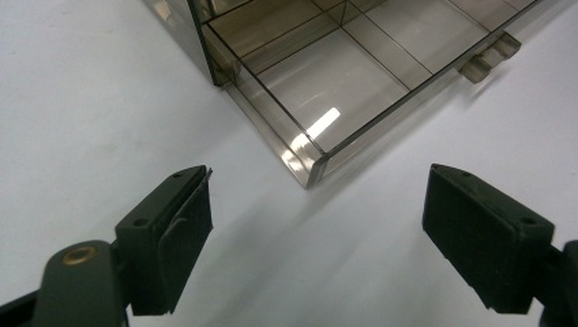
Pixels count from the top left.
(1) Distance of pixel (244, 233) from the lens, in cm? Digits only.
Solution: 12.8
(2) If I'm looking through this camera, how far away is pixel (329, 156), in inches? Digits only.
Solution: 4.3
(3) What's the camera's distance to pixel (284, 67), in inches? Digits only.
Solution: 6.5
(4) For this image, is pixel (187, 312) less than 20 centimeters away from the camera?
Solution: yep
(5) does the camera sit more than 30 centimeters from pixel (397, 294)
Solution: nope
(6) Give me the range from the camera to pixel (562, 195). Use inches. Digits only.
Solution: 5.5
